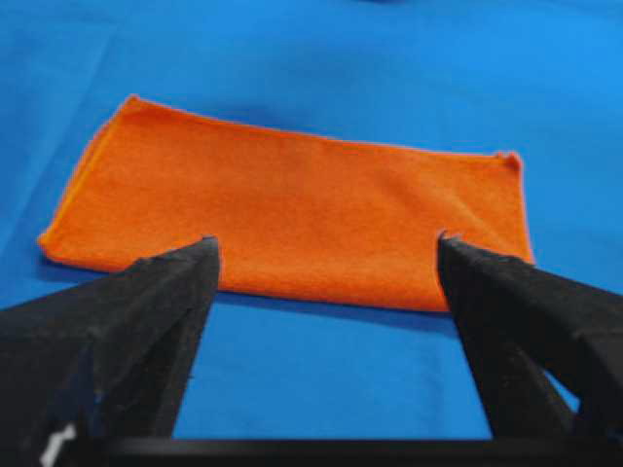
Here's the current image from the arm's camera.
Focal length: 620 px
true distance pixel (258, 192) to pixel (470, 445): 33 centimetres
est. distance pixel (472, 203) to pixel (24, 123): 32 centimetres
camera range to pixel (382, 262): 37 centimetres
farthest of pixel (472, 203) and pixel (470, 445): pixel (472, 203)
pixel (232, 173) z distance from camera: 42 centimetres
